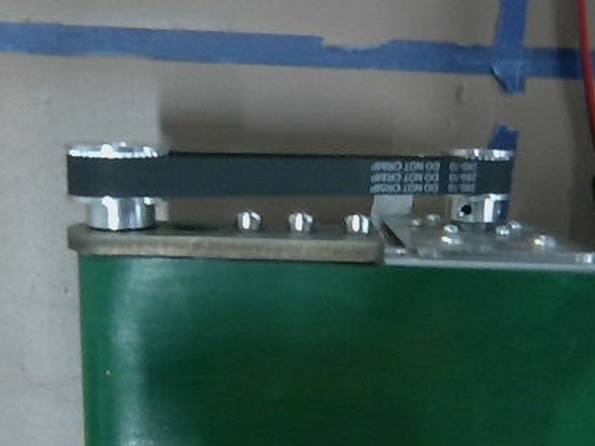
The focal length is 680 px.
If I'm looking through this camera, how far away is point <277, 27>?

232 mm.

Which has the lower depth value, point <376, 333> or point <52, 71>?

Point <376, 333>.

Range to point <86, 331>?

178 mm.

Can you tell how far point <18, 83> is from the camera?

234 mm.

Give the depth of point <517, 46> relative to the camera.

234 mm.

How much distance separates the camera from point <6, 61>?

233 mm.

